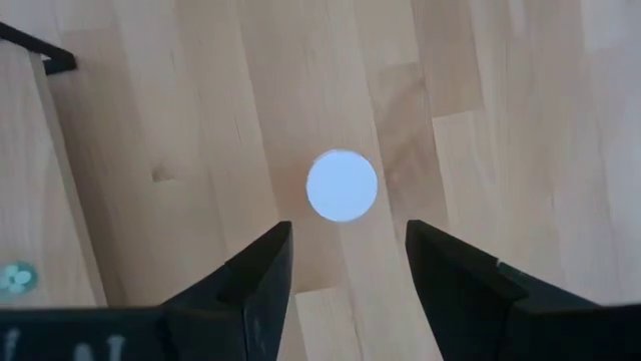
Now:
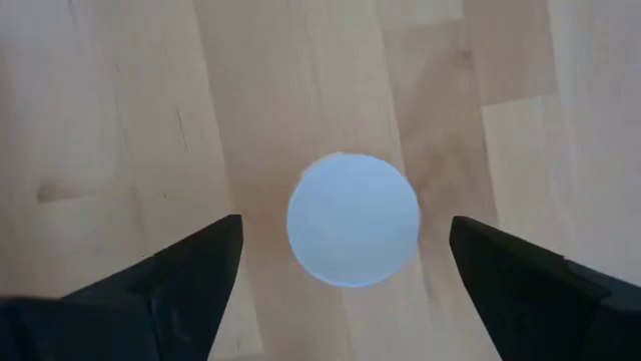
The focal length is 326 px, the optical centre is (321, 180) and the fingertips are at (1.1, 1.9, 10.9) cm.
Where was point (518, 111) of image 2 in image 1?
[457, 121]
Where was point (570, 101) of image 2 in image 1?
[492, 115]
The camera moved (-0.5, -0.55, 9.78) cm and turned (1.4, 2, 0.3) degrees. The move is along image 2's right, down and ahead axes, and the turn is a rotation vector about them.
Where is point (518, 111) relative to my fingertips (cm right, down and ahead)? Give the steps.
In image 1: (457, 121)
Lens distortion: small
With the camera's turn undone = (457, 121) rotated by (-1.4, -2, -0.3) degrees = (443, 129)
Disparity in x = 443 - 518 = -75 px
Pixels from centre = 443 - 321 = 122 px
Depth = (focal length * move right - pixels from centre * move ahead) / disparity = (326 * (-0.5) - 122 * 9.78) / (-75) = (-163 - 1193.16) / (-75) = -1356.16 / (-75) = 18.1 cm
Right of the camera = (x - centre x) * depth / focal length = (518 - 321) * 18.1 / 326 = 10.9 cm
Down from the camera = (y - centre y) * depth / focal length = (111 - 180) * 18.1 / 326 = -3.8 cm
Offset = (right, down, depth) - fingertips = (10.9, -3.8, 18.1) - (1.1, 1.9, 10.9) = (9.8, -5.7, 7.2) cm
Is that point where the fingertips would close? no
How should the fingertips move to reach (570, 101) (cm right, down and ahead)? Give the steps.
In image 1: (492, 115)
Lens distortion: small
With the camera's turn undone = (492, 115) rotated by (-1.4, -2, -0.3) degrees = (477, 123)
Disparity in x = 477 - 570 = -93 px
Pixels from centre = 477 - 321 = 156 px
Depth = (focal length * move right - pixels from centre * move ahead) / disparity = (326 * (-0.5) - 156 * 9.78) / (-93) = (-163 - 1525.68) / (-93) = -1688.68 / (-93) = 18.2 cm
Right of the camera: about 14.1 cm
Down from the camera: about -4.4 cm
Offset = (right, down, depth) - fingertips = (14.1, -4.4, 18.2) - (1.1, 1.9, 10.9) = (13.0, -6.3, 7.3) cm
Is that point where the fingertips would close? no
